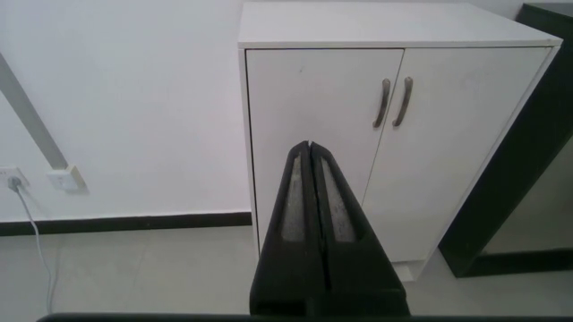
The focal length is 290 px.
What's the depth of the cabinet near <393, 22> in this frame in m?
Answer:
0.573 metres
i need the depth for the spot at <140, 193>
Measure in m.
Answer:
1.093 metres
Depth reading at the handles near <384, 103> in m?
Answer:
0.561 metres
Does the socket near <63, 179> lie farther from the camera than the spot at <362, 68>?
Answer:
yes
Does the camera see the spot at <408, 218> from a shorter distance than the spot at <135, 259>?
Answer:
yes
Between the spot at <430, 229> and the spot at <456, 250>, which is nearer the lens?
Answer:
the spot at <430, 229>
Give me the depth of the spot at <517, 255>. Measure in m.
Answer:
1.054 metres
